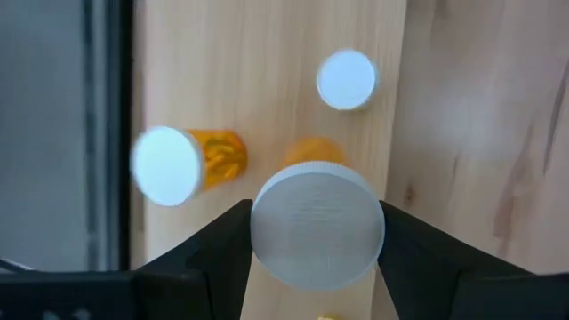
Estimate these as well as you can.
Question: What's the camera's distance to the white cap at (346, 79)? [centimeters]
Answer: 12.8

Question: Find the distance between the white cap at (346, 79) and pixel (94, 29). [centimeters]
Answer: 28.6

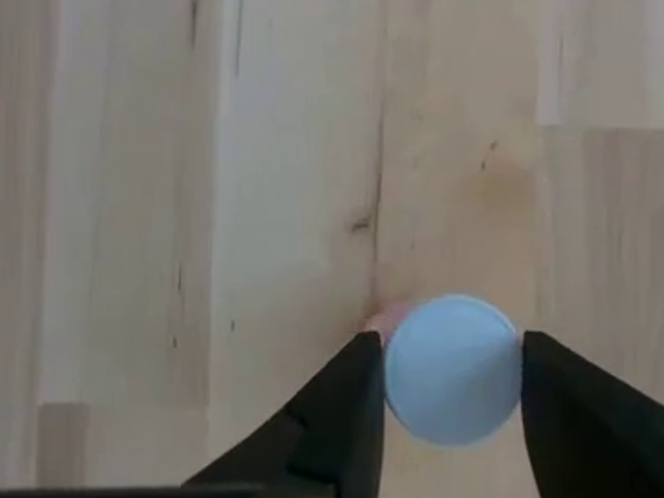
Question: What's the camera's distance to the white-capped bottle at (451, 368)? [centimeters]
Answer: 9.5

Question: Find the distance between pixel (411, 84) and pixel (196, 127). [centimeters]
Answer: 6.2

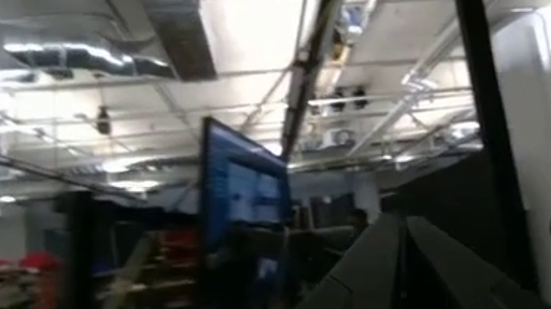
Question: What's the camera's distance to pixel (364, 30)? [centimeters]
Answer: 376.6

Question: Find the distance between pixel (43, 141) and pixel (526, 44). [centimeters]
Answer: 462.8

